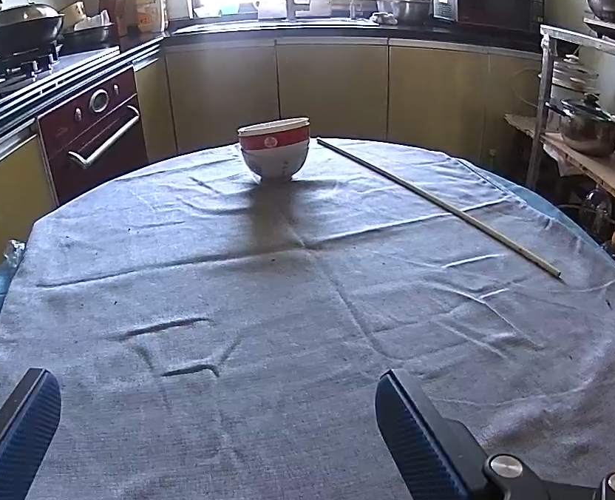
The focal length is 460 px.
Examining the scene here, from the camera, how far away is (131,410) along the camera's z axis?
0.358 m

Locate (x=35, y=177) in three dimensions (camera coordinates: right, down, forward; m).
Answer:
(-0.518, -0.143, 0.755)

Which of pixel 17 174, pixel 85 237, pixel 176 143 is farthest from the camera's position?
pixel 176 143

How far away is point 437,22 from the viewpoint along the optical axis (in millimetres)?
1791

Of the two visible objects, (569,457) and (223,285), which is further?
(223,285)

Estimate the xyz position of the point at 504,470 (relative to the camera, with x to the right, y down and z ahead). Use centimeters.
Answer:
(4.1, 4.2, 7.6)

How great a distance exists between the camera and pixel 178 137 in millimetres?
1760

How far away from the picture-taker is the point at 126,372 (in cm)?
39.5

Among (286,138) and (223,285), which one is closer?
(223,285)

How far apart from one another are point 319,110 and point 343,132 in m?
0.130

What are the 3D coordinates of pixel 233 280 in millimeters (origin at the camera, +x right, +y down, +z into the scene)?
(-85, 36, 523)

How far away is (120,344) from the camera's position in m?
0.426

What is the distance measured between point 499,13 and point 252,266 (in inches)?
70.78

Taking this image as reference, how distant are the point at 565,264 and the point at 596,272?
0.159 feet

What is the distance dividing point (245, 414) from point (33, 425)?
0.294m

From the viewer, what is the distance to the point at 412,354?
1.405 ft

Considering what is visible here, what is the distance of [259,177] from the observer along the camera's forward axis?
0.775 meters

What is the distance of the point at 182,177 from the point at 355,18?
5.084ft

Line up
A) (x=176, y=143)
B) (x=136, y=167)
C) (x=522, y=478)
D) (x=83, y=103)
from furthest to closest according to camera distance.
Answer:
1. (x=176, y=143)
2. (x=136, y=167)
3. (x=83, y=103)
4. (x=522, y=478)

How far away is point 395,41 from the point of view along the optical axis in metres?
1.600

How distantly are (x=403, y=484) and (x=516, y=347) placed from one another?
203 millimetres

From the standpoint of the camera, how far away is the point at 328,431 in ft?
1.158

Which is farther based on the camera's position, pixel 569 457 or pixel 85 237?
pixel 85 237
